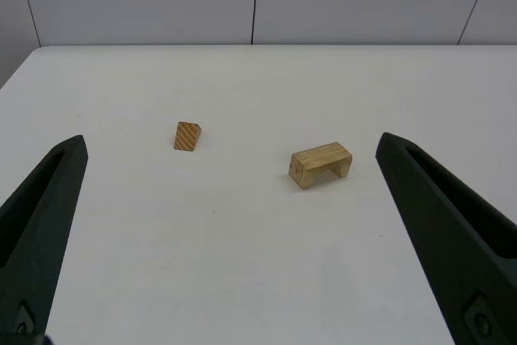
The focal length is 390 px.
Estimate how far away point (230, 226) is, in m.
0.375
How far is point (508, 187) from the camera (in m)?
0.422
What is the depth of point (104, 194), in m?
0.407
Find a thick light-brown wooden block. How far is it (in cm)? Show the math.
Position in the image: (330, 156)
Edges: (290, 174), (351, 155)
Apparent size = √((351 - 290)² + (174 - 155)²) = 64 px
Real size ≈ 6.8 cm
Distance from the camera = focal length × real size / apparent size = 390 × 6.8 / 64 = 41.4 cm
